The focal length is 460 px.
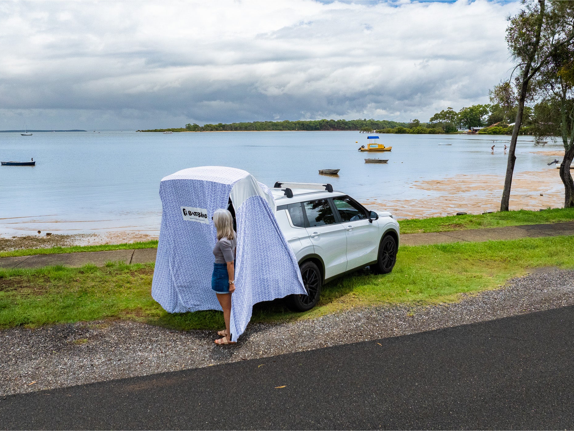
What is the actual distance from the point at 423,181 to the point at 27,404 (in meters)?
37.9

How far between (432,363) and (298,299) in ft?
7.12

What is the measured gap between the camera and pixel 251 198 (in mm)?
5879

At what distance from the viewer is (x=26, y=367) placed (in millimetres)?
5132

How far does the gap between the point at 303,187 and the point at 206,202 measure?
246cm

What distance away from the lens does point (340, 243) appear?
290 inches

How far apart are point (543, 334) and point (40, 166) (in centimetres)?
6681

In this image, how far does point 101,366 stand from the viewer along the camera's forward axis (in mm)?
5136

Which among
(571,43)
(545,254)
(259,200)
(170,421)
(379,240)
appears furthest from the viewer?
(571,43)

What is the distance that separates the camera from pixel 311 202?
7.20 meters

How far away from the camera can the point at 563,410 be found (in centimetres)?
419

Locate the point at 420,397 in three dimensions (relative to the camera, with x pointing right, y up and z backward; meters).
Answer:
(1.27, -1.74, -4.41)

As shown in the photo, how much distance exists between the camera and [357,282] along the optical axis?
821cm

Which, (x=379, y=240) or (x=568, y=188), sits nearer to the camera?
(x=379, y=240)

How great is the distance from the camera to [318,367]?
5017mm

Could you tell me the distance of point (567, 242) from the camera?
10.9 meters

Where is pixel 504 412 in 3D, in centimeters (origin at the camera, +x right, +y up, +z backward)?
(197, -178, -417)

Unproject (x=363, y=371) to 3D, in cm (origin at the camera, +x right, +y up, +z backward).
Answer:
(81, -166, -493)

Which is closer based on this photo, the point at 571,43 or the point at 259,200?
the point at 259,200

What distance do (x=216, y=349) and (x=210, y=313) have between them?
3.95 feet

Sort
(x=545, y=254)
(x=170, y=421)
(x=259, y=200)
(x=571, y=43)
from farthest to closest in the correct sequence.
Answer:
1. (x=571, y=43)
2. (x=545, y=254)
3. (x=259, y=200)
4. (x=170, y=421)

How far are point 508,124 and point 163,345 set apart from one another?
764 inches

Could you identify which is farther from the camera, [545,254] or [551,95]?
[551,95]
